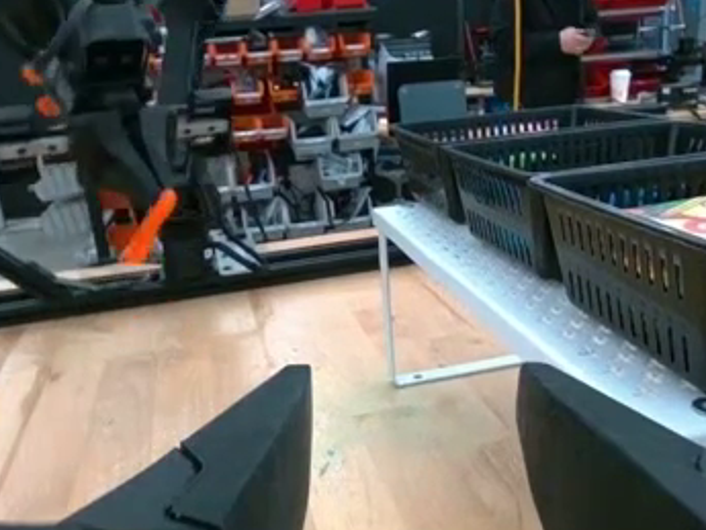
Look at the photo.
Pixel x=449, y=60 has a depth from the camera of 2.3 m.
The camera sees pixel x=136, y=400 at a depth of 0.5 m.
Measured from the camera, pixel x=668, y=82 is 3.1 m away.
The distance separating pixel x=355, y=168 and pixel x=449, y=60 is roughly 0.5 m.
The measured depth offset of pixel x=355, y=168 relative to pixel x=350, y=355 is 1.8 m.
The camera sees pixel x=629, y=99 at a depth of 3.0 m.
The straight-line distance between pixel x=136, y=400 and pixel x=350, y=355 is 0.2 m.
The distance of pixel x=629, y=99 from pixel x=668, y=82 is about 0.3 m.
